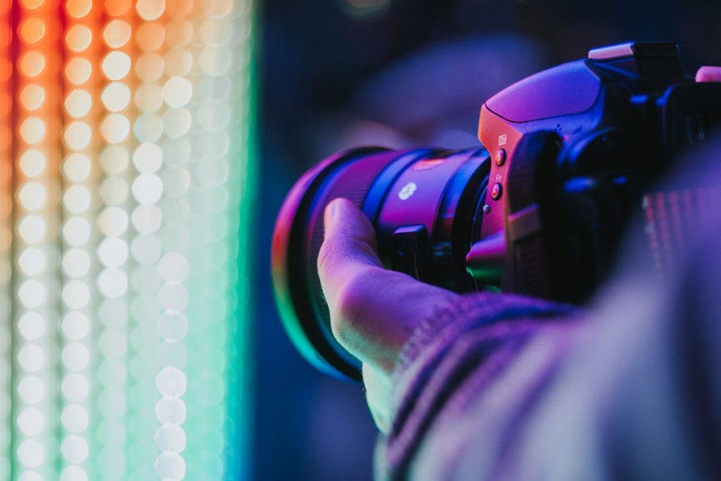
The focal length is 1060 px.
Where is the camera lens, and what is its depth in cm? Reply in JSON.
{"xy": [401, 221], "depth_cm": 40.8}
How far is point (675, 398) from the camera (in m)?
0.230
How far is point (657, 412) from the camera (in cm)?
23.0
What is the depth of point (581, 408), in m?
0.235
